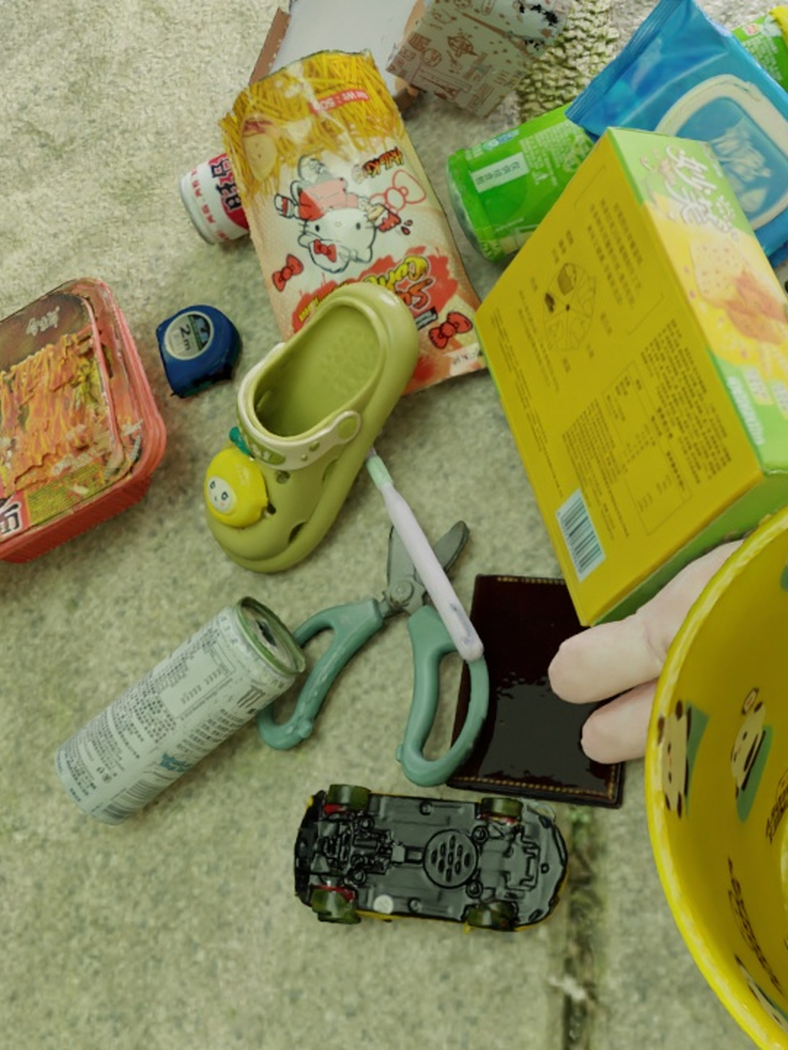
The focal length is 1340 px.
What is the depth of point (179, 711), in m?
0.73
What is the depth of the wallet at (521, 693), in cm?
72.4
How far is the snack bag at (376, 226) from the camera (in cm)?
81.9
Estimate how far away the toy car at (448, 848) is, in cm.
69.9
